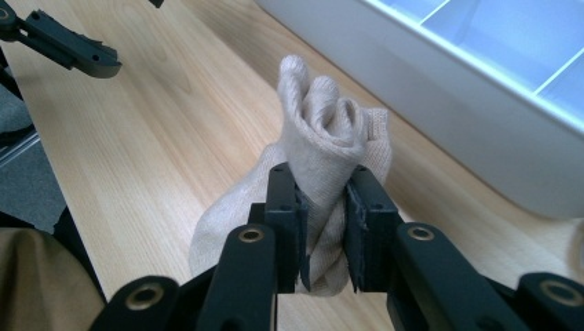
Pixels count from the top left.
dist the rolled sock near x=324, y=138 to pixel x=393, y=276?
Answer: 0.040 meters
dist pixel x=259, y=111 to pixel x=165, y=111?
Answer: 0.079 meters
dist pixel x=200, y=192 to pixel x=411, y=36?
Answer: 0.156 meters
